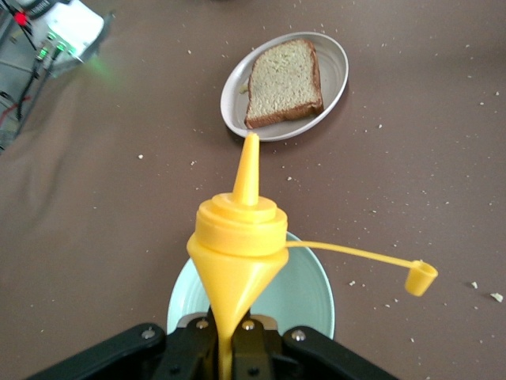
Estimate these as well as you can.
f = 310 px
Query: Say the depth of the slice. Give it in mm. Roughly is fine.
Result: It's roughly 445 mm from the lens.
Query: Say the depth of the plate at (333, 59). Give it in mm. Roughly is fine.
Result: It's roughly 434 mm from the lens.
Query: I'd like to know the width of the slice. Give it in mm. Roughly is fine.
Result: roughly 109 mm
